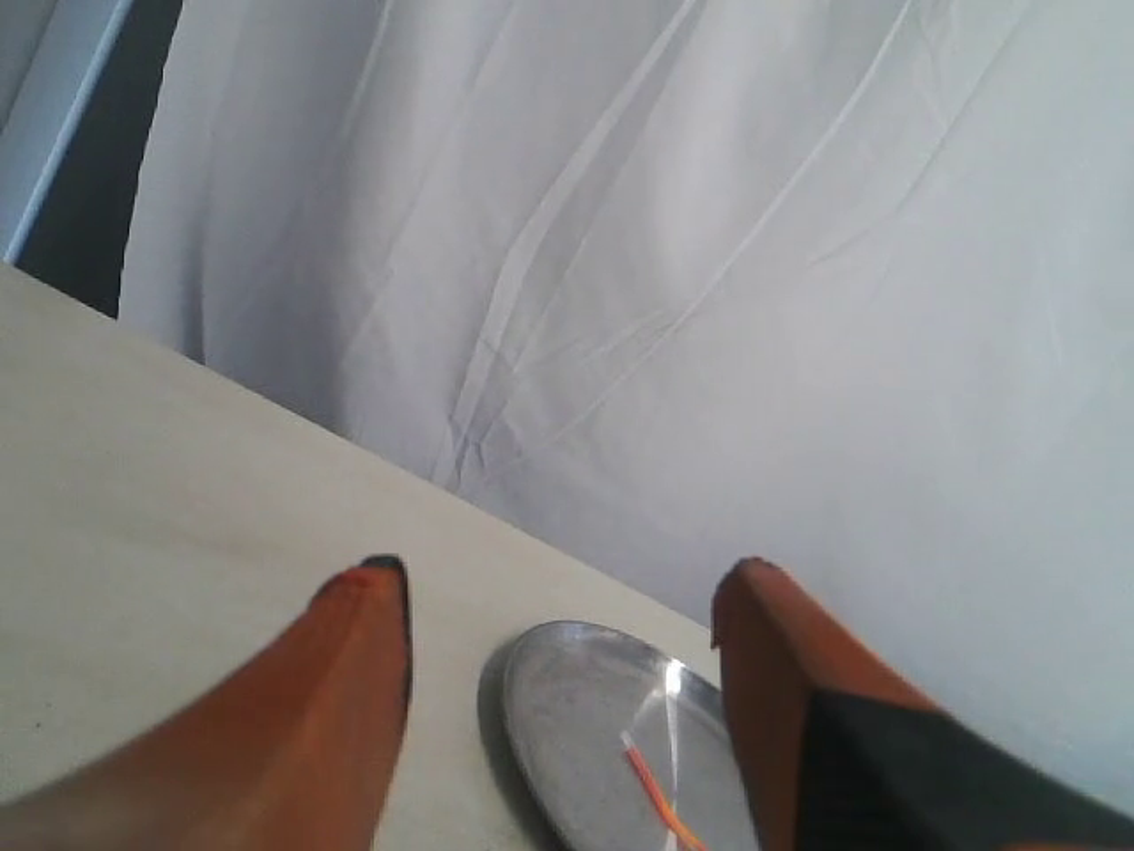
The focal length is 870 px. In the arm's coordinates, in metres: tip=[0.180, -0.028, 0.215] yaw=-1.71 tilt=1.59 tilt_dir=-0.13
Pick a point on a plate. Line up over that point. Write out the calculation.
Plate: at (559, 711)
Going straight down, the gripper lands: below the picture
Offset right in the picture ≈ 0.142 m
Offset up in the picture ≈ 0.306 m
Picture right, in the arm's axes = (cos(yaw), sin(yaw)) = (cos(-1.71), sin(-1.71)) = (-0.139, -0.990)
Picture up, in the arm's axes = (-sin(yaw), cos(yaw)) = (0.990, -0.139)
Move = offset right · picture right + offset up · picture up = 0.142 · (-0.139, -0.990) + 0.306 · (0.990, -0.139) = (0.283, -0.183) m
Goal = tip + move = (0.180, -0.028) + (0.283, -0.183) = (0.463, -0.211) m
Length of the move = √(0.283² + (-0.183)²) = 0.337 m
Lined up already (within 0.02 m)? 0.337 ≥ 0.02, so no
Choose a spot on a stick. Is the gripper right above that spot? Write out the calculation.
Stick: at (651, 791)
Going straight down, the gripper lands: below the picture
Offset right in the picture ≈ 0.202 m
Offset up in the picture ≈ 0.282 m
Picture right, in the arm's axes = (cos(yaw), sin(yaw)) = (cos(-1.71), sin(-1.71)) = (-0.139, -0.990)
Picture up, in the arm's axes = (-sin(yaw), cos(yaw)) = (0.990, -0.139)
Move = offset right · picture right + offset up · picture up = 0.202 · (-0.139, -0.990) + 0.282 · (0.990, -0.139) = (0.251, -0.239) m
Goal = tip + move = (0.180, -0.028) + (0.251, -0.239) = (0.431, -0.267) m
Length of the move = √(0.251² + (-0.239)²) = 0.347 m
Lined up (within 0.02 m)? 0.347 ≥ 0.02, so no
